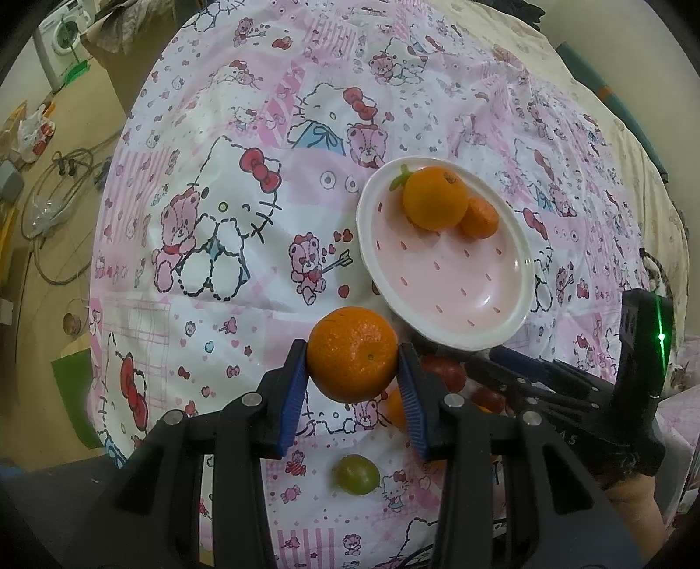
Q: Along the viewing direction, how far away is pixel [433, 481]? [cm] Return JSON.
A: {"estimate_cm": 17.2}
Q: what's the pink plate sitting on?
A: a patterned tablecloth
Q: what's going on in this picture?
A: a black gripper is holding an orange fruit above a table covered with a cartoon-print cloth, with more fruit around.
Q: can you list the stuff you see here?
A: a gripper, a plate, several orange fruits, some red and green round ones, a printed tablecloth, and cables on the floor.
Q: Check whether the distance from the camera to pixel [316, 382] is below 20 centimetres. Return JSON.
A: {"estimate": true}
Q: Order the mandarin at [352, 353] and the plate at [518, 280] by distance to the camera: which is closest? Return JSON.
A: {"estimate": "mandarin"}
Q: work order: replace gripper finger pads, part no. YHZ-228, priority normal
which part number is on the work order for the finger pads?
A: the part number is YHZ-228.
